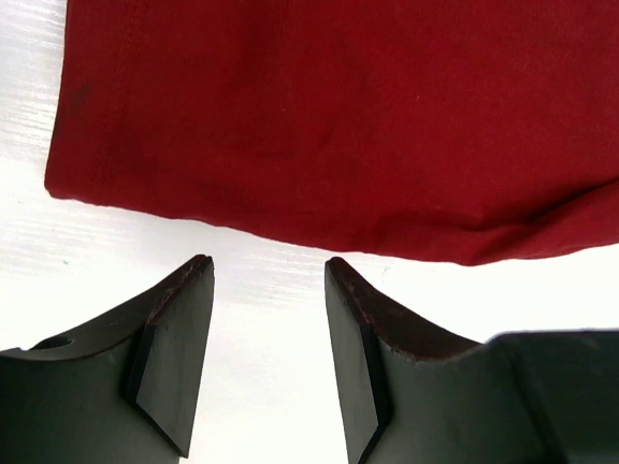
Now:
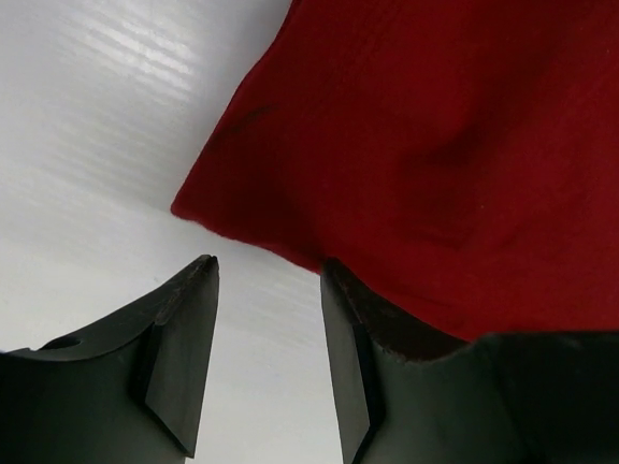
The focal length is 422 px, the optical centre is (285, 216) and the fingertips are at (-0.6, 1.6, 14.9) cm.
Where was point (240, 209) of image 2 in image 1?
[104, 178]
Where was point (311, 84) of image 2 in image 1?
[110, 54]
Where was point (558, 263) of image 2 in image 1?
[379, 145]
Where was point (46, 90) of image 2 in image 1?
out of view
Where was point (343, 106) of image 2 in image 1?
[144, 64]
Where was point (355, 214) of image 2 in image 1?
[201, 154]
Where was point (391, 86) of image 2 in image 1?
[172, 36]
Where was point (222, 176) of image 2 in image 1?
[78, 154]
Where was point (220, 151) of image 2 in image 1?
[67, 136]
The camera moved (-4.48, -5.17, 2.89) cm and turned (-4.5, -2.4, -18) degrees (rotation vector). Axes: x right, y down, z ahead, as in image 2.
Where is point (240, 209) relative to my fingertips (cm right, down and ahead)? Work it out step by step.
Same point in image 1: (104, 178)
Lens distortion: small
Corrected for the turn = (104, 178) rotated by (4.5, 2.4, 18) degrees = (147, 94)
Disparity in y = 94 - 209 = -115 px
Pixels from centre = 94 - 216 = -122 px
Depth = (focal length * move down - pixels from centre * move ahead) / disparity = (422 * (-5.17) - (-122) * 2.89) / (-115) = (-2181.74 - (-352.58)) / (-115) = -1829.16 / (-115) = 15.9 cm
Right of the camera = (x - centre x) * depth / focal length = (240 - 285) * 15.9 / 422 = -1.7 cm
Down from the camera = (y - centre y) * depth / focal length = (209 - 216) * 15.9 / 422 = -0.3 cm
Offset = (right, down, depth) - fingertips = (-1.7, -0.3, 15.9) - (-0.6, 1.6, 14.9) = (-1.1, -1.9, 1.0) cm
Would the fingertips close on that exact spot? no
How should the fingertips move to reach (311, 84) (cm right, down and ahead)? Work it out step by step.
Same point in image 1: (110, 54)
Lens distortion: small
Corrected for the turn = (110, 54) rotated by (4.5, 2.4, 18) degrees = (189, -28)
Disparity in x = 189 - 311 = -122 px
Pixels from centre = 189 - 285 = -96 px
Depth = (focal length * move right - pixels from centre * move ahead) / disparity = (422 * (-4.48) - (-96) * 2.89) / (-122) = (-1890.56 - (-277.44)) / (-122) = -1613.12 / (-122) = 13.2 cm
Right of the camera = (x - centre x) * depth / focal length = (311 - 285) * 13.2 / 422 = 0.8 cm
Down from the camera = (y - centre y) * depth / focal length = (84 - 216) * 13.2 / 422 = -4.1 cm
Offset = (right, down, depth) - fingertips = (0.8, -4.1, 13.2) - (-0.6, 1.6, 14.9) = (1.4, -5.7, -1.7) cm
Would the fingertips close on that exact spot? no
